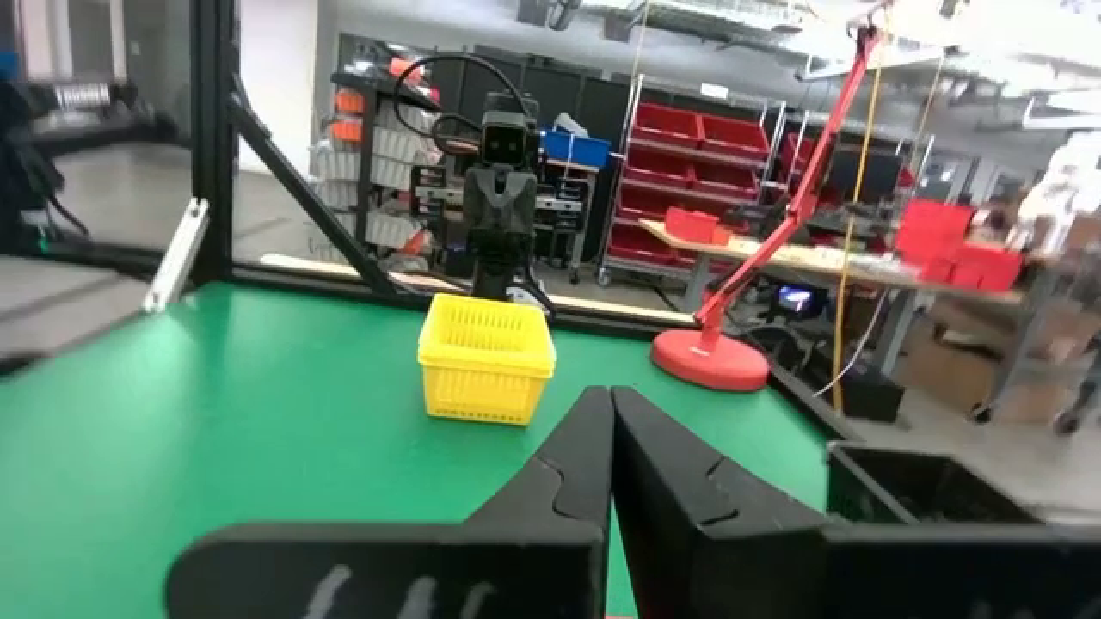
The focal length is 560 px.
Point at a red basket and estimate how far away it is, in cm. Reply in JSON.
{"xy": [666, 126], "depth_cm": 404.5}
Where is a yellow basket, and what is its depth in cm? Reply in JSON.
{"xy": [460, 358], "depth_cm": 44.8}
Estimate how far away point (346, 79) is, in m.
2.33
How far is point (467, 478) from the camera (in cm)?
40.2
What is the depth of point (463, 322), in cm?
58.0
